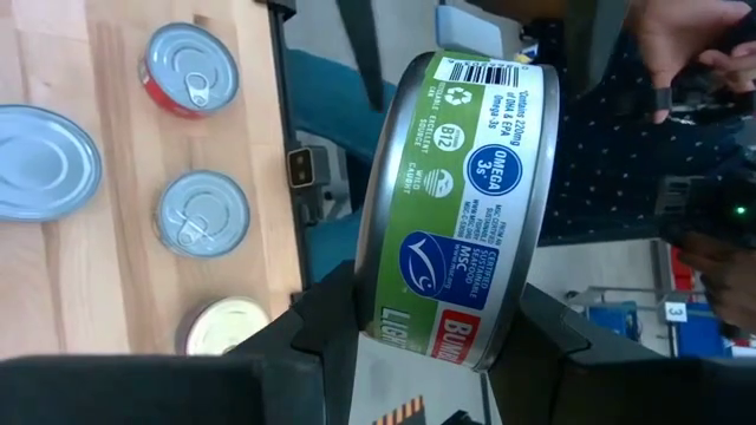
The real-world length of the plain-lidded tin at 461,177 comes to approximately 7.3 centimeters.
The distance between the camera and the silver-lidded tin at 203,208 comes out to 36.3 centimeters.
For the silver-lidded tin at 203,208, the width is 8.3 centimeters.
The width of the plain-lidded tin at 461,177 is 3.6 centimeters.
